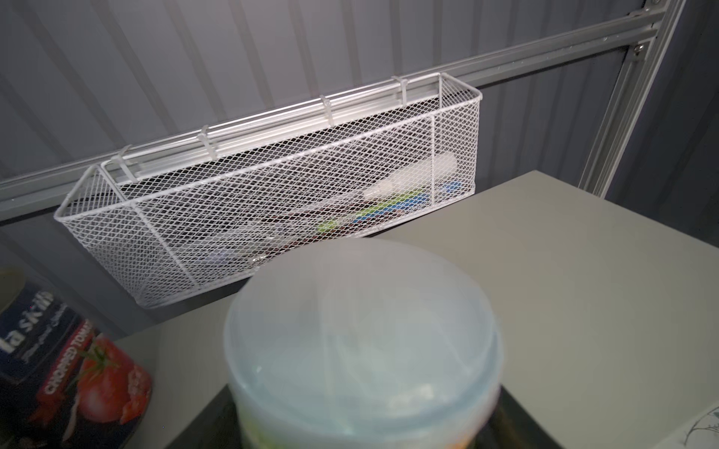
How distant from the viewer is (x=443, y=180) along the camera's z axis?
277 mm

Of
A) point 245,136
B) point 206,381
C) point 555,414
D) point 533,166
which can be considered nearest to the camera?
point 555,414

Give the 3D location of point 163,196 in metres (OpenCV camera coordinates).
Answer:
(-0.158, -0.021, 0.203)

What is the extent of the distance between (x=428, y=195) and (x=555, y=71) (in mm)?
327

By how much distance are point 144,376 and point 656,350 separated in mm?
335

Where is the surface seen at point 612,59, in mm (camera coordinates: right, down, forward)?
(422, -259, 421)

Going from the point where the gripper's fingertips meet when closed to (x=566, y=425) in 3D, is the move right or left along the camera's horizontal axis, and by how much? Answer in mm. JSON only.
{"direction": "right", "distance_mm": 107}

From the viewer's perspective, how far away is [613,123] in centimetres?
47.8

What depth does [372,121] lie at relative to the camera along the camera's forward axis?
0.326 metres

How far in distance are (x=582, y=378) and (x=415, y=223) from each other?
170 millimetres

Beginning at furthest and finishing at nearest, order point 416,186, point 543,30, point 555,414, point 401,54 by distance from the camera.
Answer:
1. point 543,30
2. point 401,54
3. point 416,186
4. point 555,414

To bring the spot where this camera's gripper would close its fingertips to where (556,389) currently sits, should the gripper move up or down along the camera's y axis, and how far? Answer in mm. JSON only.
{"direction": "down", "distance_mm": 36}

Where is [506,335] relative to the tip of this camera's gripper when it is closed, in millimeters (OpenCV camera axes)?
(99, 18, 75)

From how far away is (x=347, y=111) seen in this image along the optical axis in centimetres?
31.3

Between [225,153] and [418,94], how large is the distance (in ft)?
0.806

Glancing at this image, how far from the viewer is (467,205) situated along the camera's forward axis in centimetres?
28.3

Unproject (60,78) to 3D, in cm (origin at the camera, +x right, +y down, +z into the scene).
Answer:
(-29.0, -13.3, 24.4)

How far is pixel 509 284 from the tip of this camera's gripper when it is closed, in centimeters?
15.7

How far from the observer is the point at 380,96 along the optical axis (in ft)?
1.038

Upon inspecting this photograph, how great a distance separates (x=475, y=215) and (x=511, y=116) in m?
0.254

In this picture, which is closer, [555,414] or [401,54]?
[555,414]

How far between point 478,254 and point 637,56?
48.6 centimetres

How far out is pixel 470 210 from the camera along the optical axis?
275 millimetres

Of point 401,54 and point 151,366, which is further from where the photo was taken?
point 401,54

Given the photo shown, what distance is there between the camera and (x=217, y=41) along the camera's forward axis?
10.37 inches

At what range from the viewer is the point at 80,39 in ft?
0.771

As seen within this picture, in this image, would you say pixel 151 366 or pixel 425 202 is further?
pixel 425 202
